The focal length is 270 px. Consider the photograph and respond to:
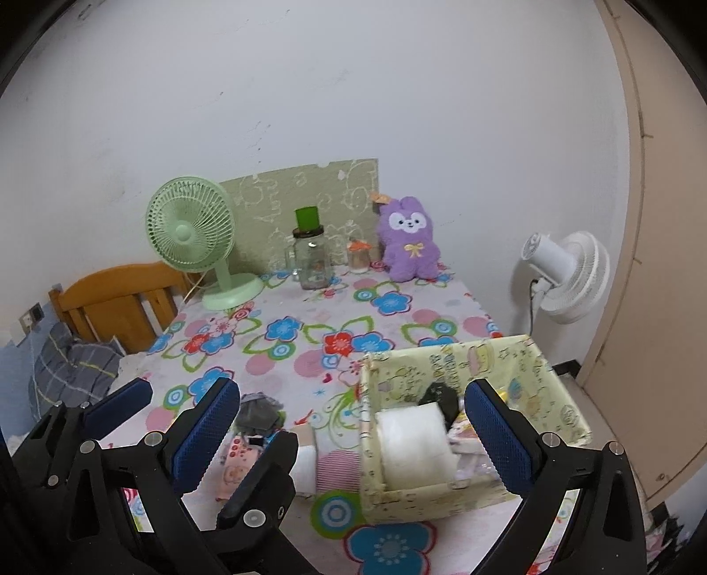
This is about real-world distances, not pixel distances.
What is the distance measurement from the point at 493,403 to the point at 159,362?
57.0 centimetres

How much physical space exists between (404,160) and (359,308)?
0.407 meters

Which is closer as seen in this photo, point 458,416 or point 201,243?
point 458,416

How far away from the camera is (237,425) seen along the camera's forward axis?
0.926 ft

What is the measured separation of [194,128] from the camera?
536 mm

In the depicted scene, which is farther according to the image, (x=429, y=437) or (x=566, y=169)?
(x=566, y=169)

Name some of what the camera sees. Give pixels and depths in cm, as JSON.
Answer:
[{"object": "yellow printed box", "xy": [451, 354], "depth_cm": 27.2}, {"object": "white roll", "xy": [416, 442], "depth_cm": 21.5}, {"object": "white floor fan", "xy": [565, 274], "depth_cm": 57.9}]

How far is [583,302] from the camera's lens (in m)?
0.513

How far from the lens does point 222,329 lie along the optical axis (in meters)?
0.528

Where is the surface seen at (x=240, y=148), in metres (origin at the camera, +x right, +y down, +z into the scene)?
(-0.290, -0.404, 0.587)

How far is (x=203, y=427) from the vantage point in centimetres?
7.6

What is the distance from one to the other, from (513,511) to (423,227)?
590mm

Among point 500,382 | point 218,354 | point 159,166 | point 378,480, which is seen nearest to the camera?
point 378,480

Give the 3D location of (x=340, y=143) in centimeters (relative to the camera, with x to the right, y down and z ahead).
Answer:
(-2.7, -40.1, 60.3)

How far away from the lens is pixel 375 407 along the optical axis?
264 millimetres

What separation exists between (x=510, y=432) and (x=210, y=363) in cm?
47.8

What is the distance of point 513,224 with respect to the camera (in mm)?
713

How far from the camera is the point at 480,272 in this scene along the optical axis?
79.1 cm
